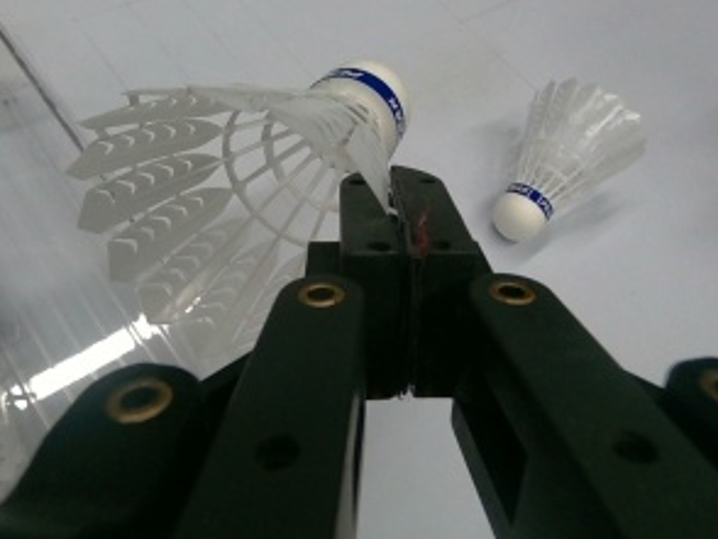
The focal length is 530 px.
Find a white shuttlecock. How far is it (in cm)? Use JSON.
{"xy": [584, 135], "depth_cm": 25.5}
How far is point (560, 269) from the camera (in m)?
0.269
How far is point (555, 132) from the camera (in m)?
0.257
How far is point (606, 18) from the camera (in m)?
0.386
